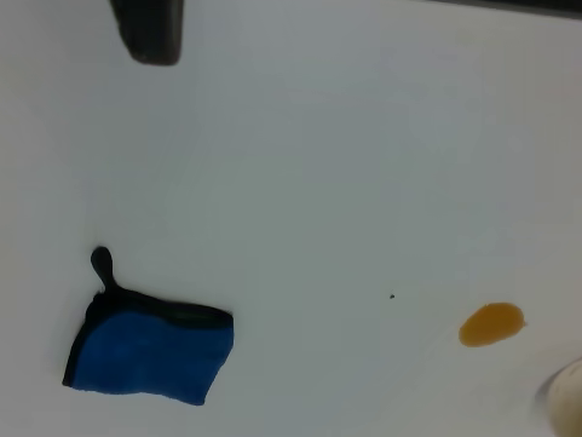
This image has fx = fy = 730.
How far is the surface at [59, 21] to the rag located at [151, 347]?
Close to 26.6 cm.
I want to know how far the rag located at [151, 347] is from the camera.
Looks like 60.0 cm.
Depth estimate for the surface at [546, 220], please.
The depth is 57.2 cm.
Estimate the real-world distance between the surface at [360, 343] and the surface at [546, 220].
Looks like 18.4 cm.
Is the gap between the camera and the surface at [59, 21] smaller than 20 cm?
No
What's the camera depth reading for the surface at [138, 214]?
Looks like 54.7 cm.
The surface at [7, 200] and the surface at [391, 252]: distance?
That's roughly 28.7 cm.
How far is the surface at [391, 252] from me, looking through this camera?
It's roughly 57.9 cm from the lens.
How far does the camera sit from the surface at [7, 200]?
It's about 53.5 cm away.
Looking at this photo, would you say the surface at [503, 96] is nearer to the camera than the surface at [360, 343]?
Yes
